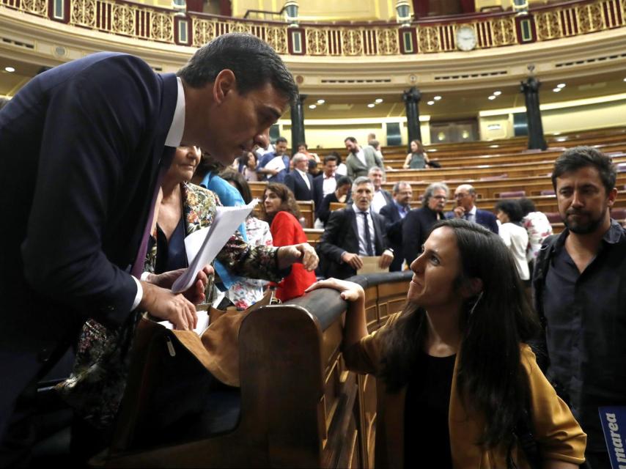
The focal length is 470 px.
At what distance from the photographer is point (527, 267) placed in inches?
155

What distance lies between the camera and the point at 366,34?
11445 millimetres

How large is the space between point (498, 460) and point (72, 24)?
33.7 ft

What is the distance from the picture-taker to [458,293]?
1.19 metres

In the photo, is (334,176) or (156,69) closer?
(334,176)

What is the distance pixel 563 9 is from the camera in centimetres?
1076

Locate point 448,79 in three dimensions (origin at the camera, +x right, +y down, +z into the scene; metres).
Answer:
(3.33, -3.80, 11.52)

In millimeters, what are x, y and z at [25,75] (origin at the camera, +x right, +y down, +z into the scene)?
(-5798, -3198, 9469)

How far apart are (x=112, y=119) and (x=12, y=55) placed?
31.7ft

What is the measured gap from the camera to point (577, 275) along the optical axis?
162cm

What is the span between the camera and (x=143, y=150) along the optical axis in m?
0.80

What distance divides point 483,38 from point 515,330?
11.9 m

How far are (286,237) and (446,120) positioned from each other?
13.2 m

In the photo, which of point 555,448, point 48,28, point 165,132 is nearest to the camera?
point 165,132

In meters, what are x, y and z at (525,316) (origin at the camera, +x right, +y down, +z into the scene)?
(0.52, 0.20, 1.16)

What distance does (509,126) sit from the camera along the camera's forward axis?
559 inches

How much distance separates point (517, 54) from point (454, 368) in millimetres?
11888

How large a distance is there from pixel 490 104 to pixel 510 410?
14042 millimetres

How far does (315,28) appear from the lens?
11.2 meters

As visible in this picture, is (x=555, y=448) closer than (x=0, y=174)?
No

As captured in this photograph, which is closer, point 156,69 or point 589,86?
point 156,69

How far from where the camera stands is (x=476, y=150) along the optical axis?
1177 cm

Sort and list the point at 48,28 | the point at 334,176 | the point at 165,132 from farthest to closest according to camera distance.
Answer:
the point at 48,28, the point at 334,176, the point at 165,132
